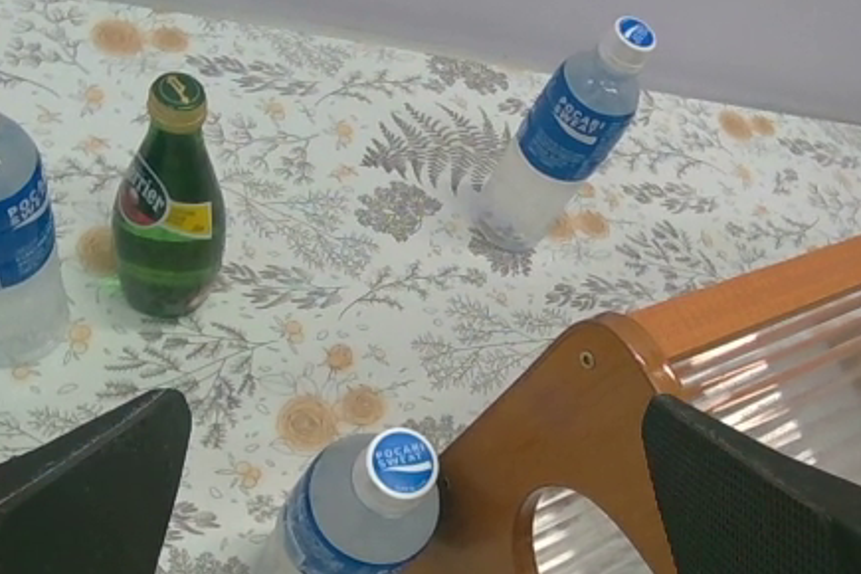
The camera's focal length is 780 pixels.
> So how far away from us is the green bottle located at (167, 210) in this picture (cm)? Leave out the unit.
42.4
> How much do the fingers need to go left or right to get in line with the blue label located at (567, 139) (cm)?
right: 10.1
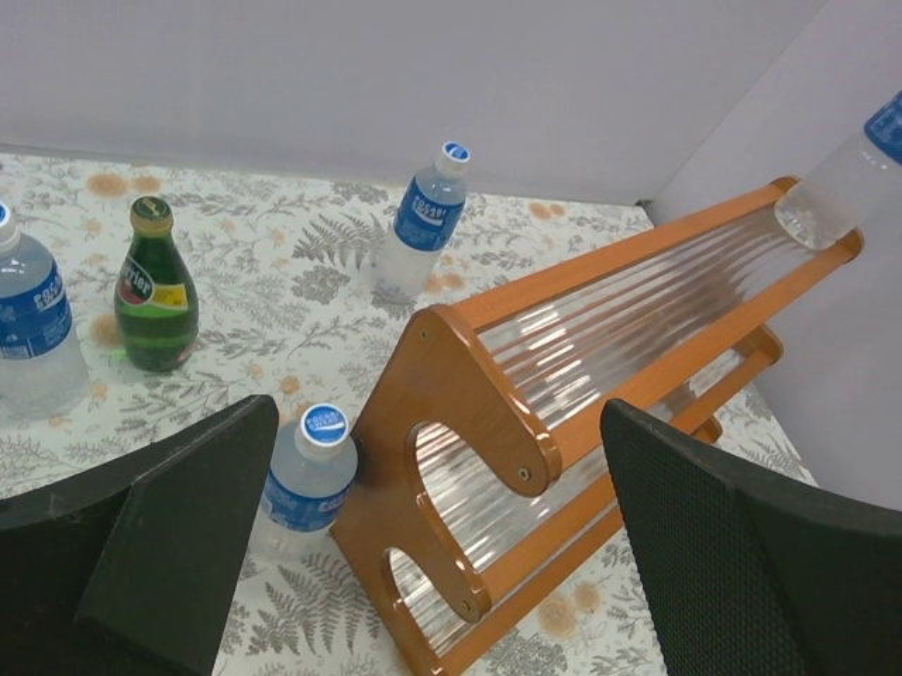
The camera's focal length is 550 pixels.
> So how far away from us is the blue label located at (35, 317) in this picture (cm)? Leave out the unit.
37.4
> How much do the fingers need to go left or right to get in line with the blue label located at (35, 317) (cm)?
left: 27.6
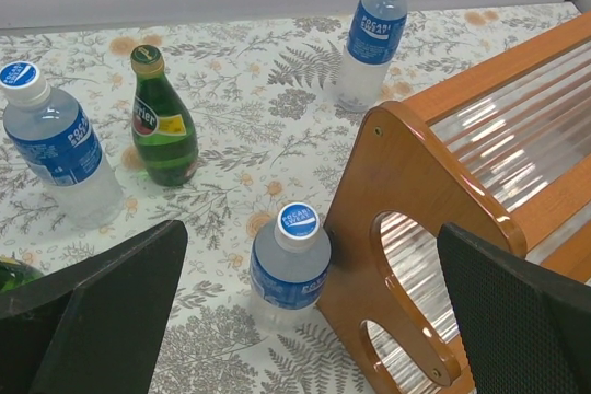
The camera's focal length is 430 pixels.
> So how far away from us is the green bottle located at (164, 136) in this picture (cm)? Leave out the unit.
43.8
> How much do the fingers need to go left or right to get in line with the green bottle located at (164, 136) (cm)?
left: 15.2
